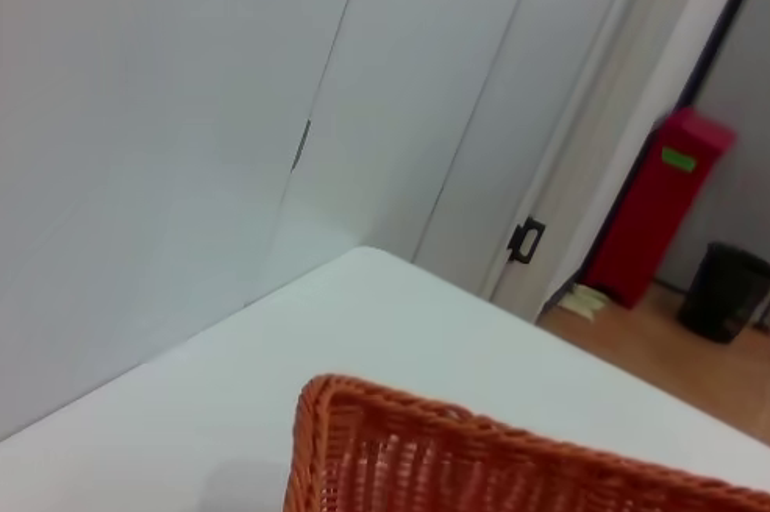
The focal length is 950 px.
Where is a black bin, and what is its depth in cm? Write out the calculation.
Pixel: (730, 289)
Endpoints: (708, 339), (747, 253)
Span in pixels = √((747 − 708)² + (339 − 253)²) = 94 px
Real span ≈ 33.1 cm
Depth = focal length × real span ÷ span in pixels = 950 × 33.1 ÷ 94 = 334.5 cm
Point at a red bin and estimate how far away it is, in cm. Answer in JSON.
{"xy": [663, 202], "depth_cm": 325.4}
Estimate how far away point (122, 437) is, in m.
0.55
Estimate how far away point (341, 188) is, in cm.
78.1
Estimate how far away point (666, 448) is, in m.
0.71
